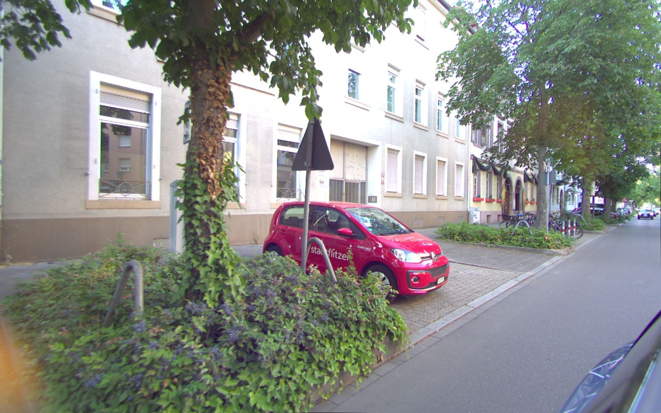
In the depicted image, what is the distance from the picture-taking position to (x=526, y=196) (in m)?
31.8

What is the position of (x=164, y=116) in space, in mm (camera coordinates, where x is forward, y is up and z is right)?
(8292, 2005, -3915)

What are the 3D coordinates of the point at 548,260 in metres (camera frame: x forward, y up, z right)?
(9.47, -1.54, 6.18)

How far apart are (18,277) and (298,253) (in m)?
4.45

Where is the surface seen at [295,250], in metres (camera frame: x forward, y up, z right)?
(6.35, -0.85, -0.56)

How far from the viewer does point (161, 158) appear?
826 cm

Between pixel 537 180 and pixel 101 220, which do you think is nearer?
pixel 101 220

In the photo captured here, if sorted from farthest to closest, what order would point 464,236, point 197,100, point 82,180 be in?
point 464,236 → point 82,180 → point 197,100

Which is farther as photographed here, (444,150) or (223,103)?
(444,150)

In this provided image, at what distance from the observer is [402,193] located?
16081mm

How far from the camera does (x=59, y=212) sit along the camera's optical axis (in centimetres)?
687

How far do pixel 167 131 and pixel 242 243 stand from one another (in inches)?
139

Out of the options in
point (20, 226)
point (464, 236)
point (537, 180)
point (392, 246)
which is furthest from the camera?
point (537, 180)

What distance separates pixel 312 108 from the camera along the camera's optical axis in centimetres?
292

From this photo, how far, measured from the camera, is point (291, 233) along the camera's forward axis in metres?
6.42

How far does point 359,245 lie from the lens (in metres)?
5.41

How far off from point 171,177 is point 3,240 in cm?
326

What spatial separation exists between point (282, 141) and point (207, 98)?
10.9 metres

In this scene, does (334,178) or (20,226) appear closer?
(20,226)

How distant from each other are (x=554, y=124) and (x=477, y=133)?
10.1m

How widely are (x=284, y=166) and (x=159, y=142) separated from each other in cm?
583

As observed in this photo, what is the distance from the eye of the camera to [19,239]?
637 centimetres

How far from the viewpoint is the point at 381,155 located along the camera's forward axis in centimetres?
1489
